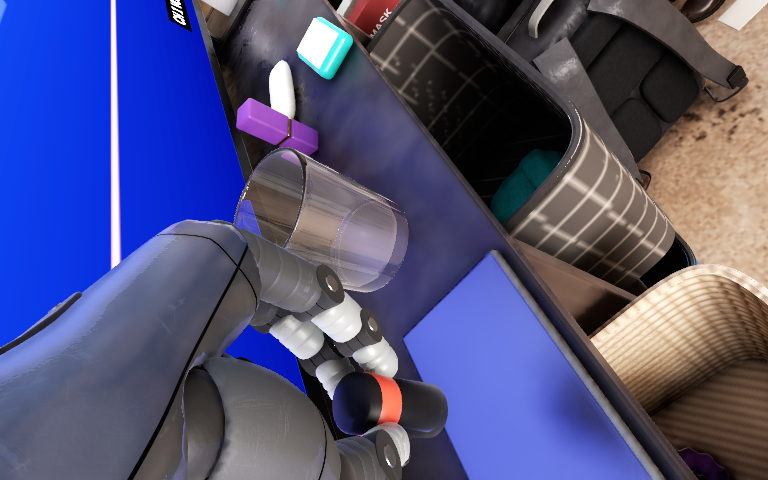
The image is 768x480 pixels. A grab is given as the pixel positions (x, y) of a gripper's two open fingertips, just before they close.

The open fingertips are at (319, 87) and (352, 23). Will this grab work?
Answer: Yes

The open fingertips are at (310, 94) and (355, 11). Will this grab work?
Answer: Yes

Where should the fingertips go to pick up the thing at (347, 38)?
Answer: [[311, 81], [345, 19]]

